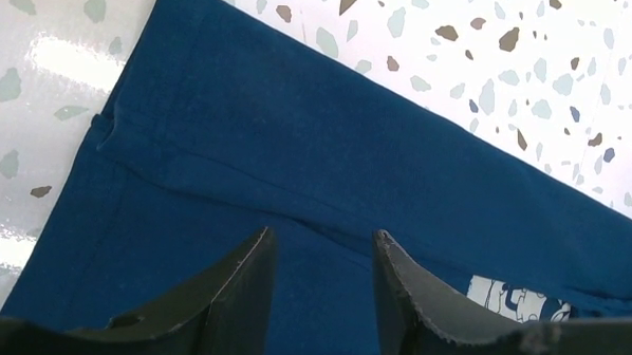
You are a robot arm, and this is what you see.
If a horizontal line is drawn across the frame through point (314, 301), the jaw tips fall above it.
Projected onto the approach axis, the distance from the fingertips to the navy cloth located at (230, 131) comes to 9.3 centimeters.
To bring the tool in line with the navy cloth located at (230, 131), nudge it left.
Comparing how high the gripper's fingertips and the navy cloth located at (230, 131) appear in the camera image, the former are lower.
